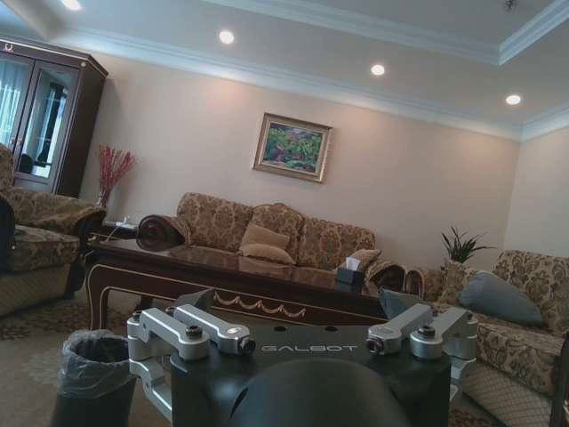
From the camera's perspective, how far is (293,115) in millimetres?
3917

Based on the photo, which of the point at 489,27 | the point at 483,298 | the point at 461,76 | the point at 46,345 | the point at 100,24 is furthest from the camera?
the point at 100,24

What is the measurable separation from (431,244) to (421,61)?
193.2 centimetres

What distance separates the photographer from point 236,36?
339.6cm

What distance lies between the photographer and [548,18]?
2.465m

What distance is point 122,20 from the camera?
350.0cm

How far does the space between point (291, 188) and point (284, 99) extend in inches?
39.82

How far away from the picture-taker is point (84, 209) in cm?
232.2

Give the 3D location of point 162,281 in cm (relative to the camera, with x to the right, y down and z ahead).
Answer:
(-57.1, 31.5, 167.8)

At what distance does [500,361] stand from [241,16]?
10.331 feet

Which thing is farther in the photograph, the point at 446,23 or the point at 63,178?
the point at 63,178

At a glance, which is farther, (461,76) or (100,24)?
(100,24)

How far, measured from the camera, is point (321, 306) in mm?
1713

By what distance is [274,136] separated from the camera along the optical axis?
388.1cm

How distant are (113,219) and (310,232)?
6.900ft

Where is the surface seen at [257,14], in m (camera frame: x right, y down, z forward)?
(-0.199, -1.730, 2.964)

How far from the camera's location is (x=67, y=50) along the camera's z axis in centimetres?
335.3

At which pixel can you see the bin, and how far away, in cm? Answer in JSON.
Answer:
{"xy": [93, 374], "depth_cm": 98.7}
